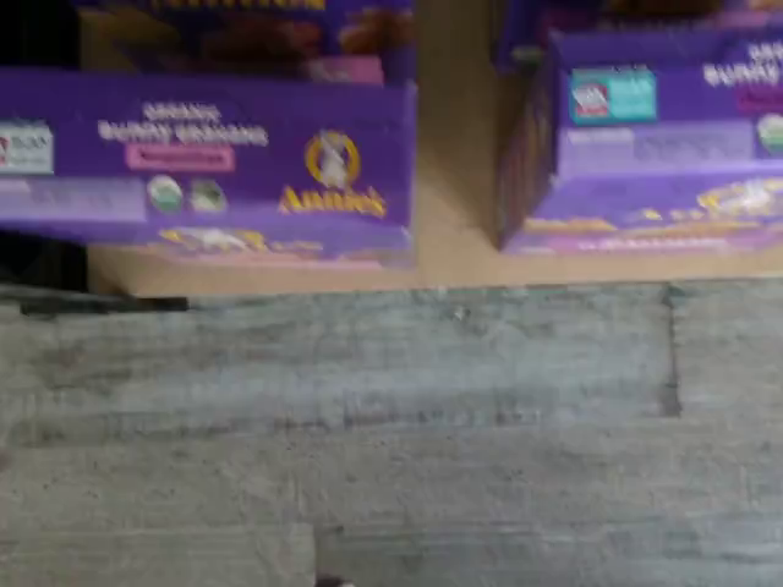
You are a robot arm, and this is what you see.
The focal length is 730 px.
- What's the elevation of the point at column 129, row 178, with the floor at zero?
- 27.5 cm
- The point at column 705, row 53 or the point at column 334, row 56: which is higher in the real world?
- the point at column 705, row 53
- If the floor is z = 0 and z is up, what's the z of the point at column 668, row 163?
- 27.1 cm
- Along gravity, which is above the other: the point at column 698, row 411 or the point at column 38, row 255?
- the point at column 38, row 255
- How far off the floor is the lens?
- 49.0 cm
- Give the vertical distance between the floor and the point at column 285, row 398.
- 0.0 cm
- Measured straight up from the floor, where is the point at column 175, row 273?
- 7.4 cm
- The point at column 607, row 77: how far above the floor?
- 27.4 cm
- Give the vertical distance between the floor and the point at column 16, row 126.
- 27.6 cm
